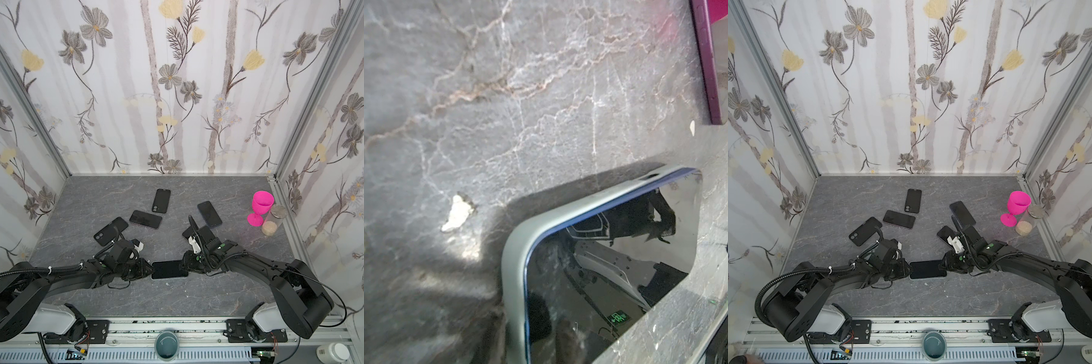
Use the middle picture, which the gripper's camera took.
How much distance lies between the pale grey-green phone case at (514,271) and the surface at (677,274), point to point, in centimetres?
13.0cm
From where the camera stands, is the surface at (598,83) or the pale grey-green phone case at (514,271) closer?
The pale grey-green phone case at (514,271)
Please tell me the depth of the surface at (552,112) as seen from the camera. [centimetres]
10.1cm
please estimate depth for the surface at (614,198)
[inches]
4.5in
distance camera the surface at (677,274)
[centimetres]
17.2cm
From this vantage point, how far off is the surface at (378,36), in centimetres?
5.8cm
